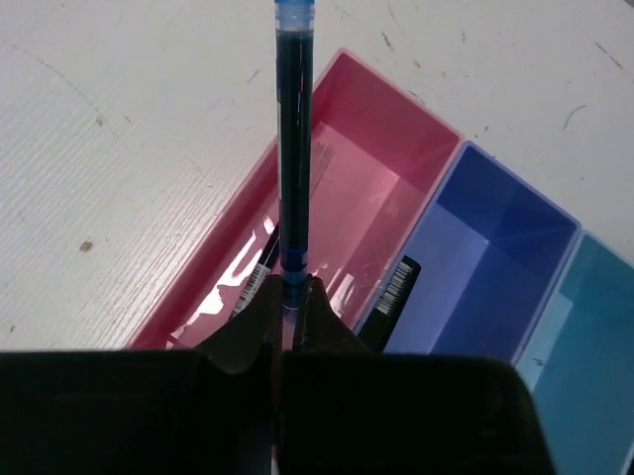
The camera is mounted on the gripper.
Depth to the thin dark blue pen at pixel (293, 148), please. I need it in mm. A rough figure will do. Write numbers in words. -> one hundred three millimetres
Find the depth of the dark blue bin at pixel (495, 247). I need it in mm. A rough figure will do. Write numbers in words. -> two hundred forty-nine millimetres
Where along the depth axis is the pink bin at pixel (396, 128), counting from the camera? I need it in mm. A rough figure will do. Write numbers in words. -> two hundred ten millimetres
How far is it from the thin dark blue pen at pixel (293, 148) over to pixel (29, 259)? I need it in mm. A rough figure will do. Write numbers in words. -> one hundred eighty-five millimetres
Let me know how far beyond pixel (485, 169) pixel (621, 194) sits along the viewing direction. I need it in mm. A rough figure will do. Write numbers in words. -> ninety-four millimetres
